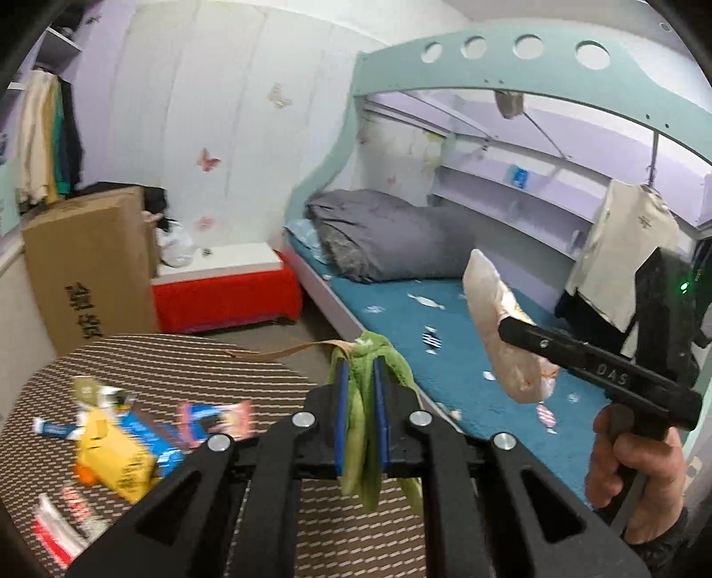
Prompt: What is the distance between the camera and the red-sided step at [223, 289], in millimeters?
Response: 1206 millimeters.

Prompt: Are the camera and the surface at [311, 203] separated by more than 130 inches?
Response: Nope.

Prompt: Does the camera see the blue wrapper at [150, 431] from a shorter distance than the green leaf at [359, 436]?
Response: Nope.

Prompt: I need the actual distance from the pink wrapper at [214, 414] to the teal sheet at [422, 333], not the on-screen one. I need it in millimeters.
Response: 846 millimeters.

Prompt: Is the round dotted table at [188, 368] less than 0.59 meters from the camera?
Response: Yep.

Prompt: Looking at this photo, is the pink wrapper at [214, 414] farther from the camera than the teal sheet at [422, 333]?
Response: Nope.

